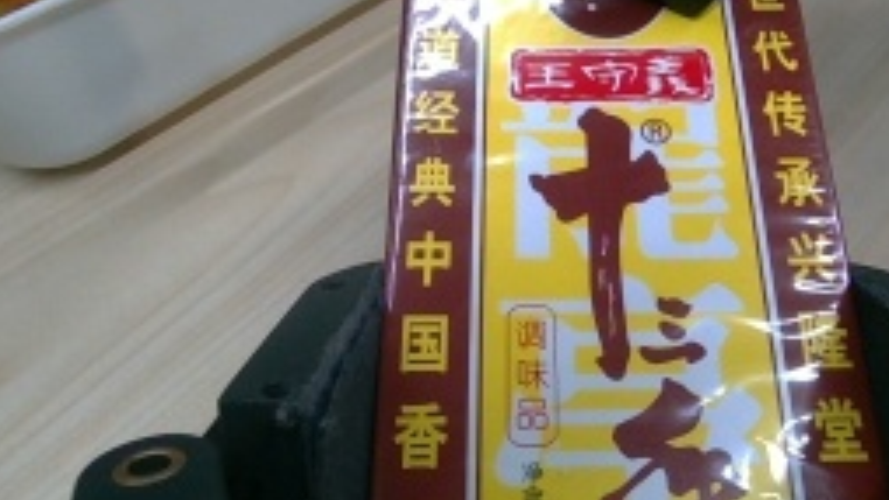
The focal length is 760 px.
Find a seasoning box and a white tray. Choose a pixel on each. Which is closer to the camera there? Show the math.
Seasoning box: at (628, 470), depth ≈ 7.6 cm
White tray: at (47, 82), depth ≈ 18.1 cm
Depths: 7.6 < 18.1
Answer: seasoning box
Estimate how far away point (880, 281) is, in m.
0.09
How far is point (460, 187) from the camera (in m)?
0.09
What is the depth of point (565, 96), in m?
0.09
